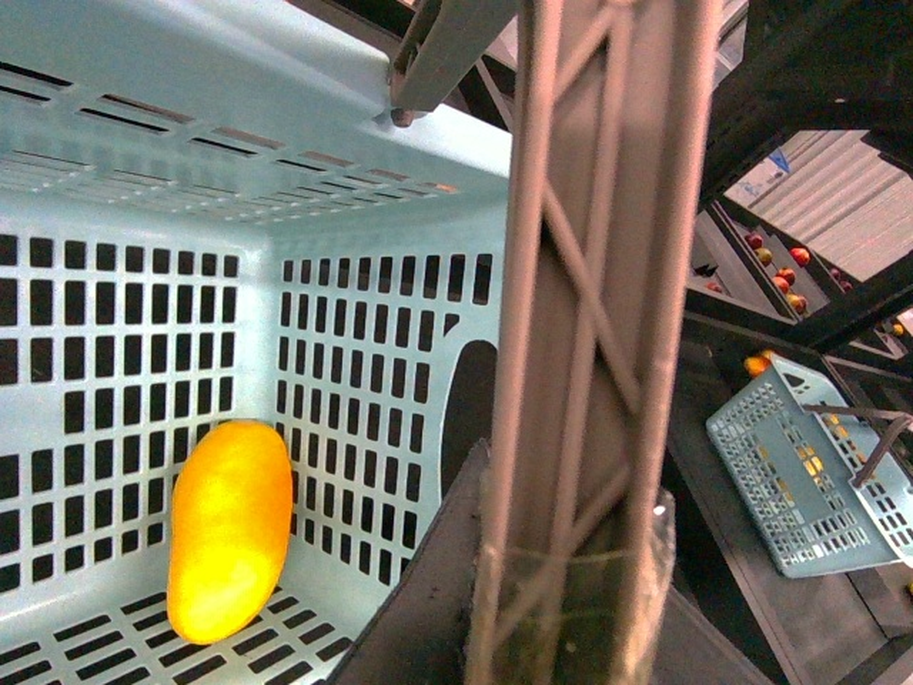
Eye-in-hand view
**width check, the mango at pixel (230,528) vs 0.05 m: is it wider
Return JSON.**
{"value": true}

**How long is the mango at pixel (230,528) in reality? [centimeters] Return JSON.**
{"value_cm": 11.1}

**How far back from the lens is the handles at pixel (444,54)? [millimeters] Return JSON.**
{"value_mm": 120}

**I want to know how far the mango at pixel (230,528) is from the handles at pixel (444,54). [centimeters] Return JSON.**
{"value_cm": 25.6}

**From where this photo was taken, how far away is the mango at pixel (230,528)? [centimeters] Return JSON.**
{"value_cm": 29.0}

